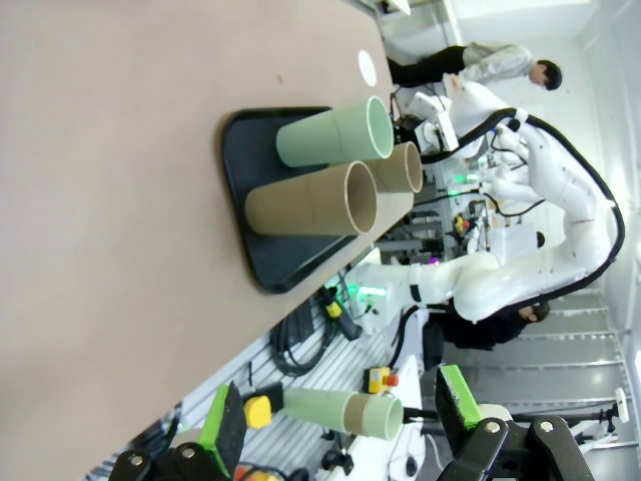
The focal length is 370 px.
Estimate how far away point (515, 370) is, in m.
3.528
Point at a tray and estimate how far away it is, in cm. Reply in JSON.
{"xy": [281, 260], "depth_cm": 53.9}
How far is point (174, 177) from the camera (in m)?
0.385
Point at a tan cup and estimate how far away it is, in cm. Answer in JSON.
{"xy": [331, 200], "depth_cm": 39.3}
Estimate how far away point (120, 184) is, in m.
0.325
